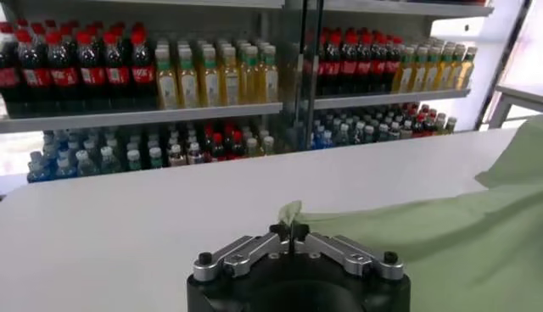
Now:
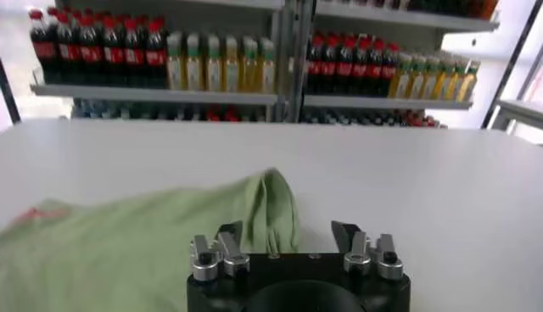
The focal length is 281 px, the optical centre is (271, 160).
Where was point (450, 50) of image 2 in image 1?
[442, 37]
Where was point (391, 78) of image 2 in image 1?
[395, 72]
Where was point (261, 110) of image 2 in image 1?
[259, 118]
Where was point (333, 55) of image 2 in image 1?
[337, 53]
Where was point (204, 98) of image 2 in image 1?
[201, 115]
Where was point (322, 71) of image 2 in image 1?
[327, 72]
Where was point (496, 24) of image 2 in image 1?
[491, 9]
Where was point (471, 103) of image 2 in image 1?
[469, 90]
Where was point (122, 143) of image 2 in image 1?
[159, 212]
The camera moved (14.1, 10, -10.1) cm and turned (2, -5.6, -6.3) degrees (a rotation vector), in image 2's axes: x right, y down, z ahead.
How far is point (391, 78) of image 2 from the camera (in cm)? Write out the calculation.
Match in image 1: (395, 72)
Lens distortion: small
Without the rotation = (395, 72) rotated by (-2, 5.6, 6.3) degrees = (437, 95)
Shift in x = 437 - 391 = 46 px
Pixels from centre = 437 - 271 = 166 px
Depth = (focal length * move right - pixels from centre * move ahead) / shift = (281 * 14.1 - 166 * (-10.1)) / 46 = (3962.1 - (-1676.6)) / 46 = 5638.7 / 46 = 122.6 cm
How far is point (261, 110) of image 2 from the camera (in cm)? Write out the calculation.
Match in image 1: (259, 118)
Lens distortion: small
Without the rotation = (259, 118) rotated by (-2, 5.6, 6.3) degrees = (291, 128)
Shift in x = 291 - 261 = 30 px
Pixels from centre = 291 - 271 = 20 px
Depth = (focal length * move right - pixels from centre * move ahead) / shift = (281 * 14.1 - 20 * (-10.1)) / 30 = (3962.1 - (-202)) / 30 = 4164.1 / 30 = 138.8 cm
